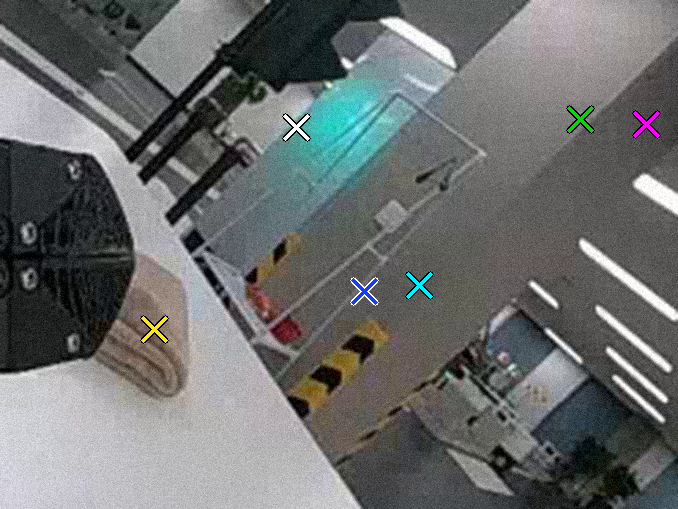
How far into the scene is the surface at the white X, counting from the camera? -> 10 ft
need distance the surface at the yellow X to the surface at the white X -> 9 ft
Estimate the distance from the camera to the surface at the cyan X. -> 8 ft
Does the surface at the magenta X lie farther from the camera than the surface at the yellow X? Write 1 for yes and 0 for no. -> 1
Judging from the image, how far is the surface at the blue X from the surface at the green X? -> 4 ft
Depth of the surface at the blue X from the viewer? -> 8 ft
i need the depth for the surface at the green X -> 8 ft
